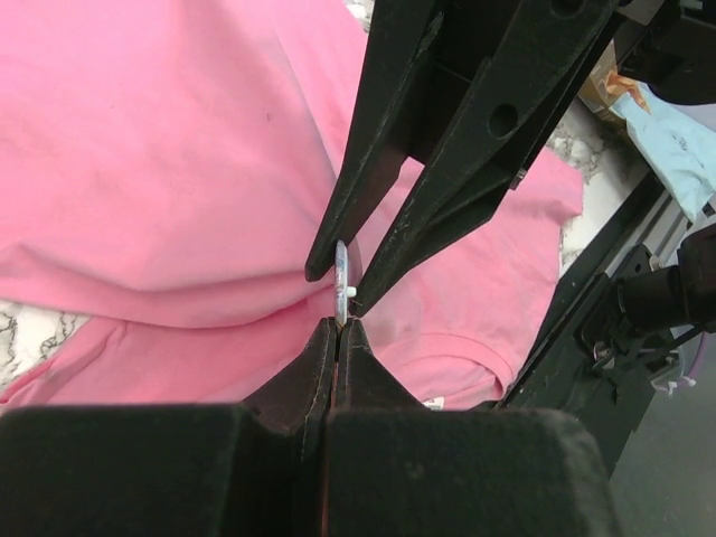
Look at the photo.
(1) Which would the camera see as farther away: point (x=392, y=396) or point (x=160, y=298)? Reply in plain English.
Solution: It would be point (x=160, y=298).
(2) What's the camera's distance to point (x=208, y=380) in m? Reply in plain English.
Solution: It's roughly 0.269 m from the lens.
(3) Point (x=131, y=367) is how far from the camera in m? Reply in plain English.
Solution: The depth is 0.252 m.
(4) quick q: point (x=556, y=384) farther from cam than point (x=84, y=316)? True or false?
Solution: True
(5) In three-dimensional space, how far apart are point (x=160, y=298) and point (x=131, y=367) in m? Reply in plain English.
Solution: They're about 0.044 m apart.
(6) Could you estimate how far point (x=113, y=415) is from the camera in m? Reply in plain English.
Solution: I'd say 0.034 m.
